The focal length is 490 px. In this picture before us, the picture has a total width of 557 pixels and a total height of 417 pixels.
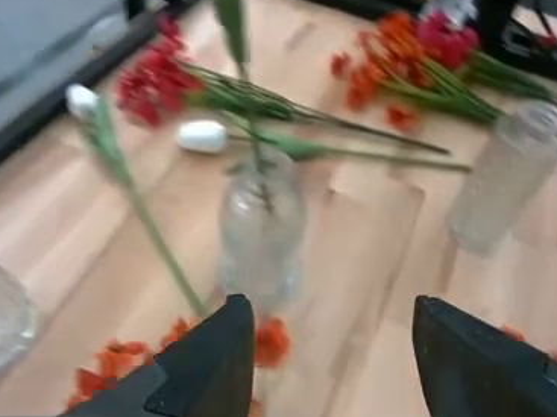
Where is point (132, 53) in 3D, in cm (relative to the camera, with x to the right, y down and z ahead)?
(-16.6, -17.6, 57.1)

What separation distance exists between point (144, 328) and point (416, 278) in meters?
0.225

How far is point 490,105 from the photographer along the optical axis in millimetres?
561

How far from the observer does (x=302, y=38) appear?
25.07 inches

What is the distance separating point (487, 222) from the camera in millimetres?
415

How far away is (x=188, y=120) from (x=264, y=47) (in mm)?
165

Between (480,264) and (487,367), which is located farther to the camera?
(480,264)

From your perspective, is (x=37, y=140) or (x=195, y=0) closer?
(x=37, y=140)

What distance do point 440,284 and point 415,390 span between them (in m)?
0.100

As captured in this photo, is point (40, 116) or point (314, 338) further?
point (40, 116)

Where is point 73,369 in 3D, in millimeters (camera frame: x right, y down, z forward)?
(-142, 112, 339)

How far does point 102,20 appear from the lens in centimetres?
212.5

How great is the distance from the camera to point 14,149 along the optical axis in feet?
1.505

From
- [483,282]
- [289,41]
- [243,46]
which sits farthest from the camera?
[289,41]

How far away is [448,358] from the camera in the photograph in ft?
0.278

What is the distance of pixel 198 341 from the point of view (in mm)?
80

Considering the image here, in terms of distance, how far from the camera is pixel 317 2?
0.696 meters

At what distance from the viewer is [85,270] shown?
391mm

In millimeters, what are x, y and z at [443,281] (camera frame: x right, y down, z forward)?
(142, 63, 415)

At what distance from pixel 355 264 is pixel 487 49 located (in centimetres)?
40.4

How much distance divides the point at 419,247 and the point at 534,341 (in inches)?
4.71

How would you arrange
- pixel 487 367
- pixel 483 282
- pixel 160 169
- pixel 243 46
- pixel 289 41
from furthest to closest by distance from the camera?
pixel 289 41 → pixel 160 169 → pixel 483 282 → pixel 243 46 → pixel 487 367

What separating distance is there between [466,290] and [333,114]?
0.239m
